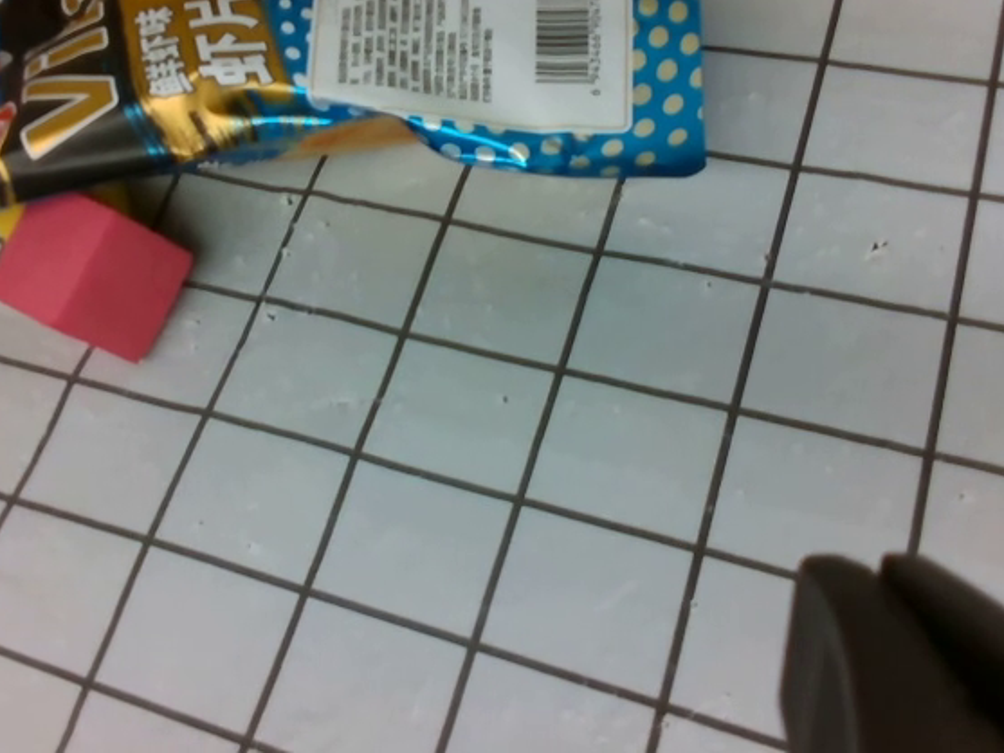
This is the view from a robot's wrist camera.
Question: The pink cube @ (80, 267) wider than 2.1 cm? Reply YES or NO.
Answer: YES

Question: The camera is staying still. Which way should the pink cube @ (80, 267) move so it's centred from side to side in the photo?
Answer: right

